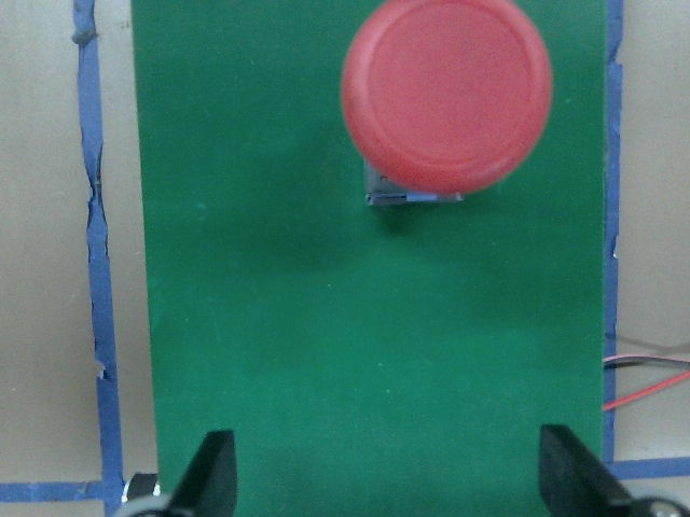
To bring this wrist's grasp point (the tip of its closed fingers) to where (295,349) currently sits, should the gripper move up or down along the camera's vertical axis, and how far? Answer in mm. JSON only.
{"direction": "up", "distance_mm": 28}

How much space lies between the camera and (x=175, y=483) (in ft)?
0.543

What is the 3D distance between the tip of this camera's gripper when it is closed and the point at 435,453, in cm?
2.0

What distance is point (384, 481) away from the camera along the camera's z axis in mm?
169

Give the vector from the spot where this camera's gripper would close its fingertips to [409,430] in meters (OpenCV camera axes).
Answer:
(0.009, -0.001, 0.007)

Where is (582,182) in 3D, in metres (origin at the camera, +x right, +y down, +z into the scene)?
(0.076, -0.025, 0.160)

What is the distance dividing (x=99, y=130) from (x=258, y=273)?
124 mm

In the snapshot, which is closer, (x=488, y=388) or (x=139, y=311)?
(x=488, y=388)

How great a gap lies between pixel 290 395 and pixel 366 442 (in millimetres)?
30

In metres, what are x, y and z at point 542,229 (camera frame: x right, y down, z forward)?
(0.063, -0.010, 0.162)

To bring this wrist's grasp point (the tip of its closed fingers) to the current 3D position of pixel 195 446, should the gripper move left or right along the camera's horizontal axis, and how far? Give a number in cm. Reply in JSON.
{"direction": "left", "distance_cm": 6.2}

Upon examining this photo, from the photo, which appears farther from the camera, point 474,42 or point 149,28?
point 149,28

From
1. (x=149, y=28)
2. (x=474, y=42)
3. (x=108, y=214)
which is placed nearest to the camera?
(x=474, y=42)

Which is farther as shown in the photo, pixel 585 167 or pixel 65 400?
pixel 65 400

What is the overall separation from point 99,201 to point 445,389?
17.4cm

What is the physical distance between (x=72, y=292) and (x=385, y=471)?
16.6 cm

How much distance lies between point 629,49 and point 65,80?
25.7 centimetres

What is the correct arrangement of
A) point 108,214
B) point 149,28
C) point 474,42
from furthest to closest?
point 108,214, point 149,28, point 474,42

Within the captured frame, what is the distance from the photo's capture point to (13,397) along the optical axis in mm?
239

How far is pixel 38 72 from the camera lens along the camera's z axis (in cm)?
22.6

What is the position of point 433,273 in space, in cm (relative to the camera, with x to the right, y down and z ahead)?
(2.9, 0.4, 16.4)

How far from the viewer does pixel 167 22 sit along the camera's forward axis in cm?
15.6

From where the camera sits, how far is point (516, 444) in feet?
0.548

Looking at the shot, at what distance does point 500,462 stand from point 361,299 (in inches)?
2.84

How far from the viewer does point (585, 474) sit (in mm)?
117

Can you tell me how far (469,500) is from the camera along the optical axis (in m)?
0.169

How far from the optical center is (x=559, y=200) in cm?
16.1
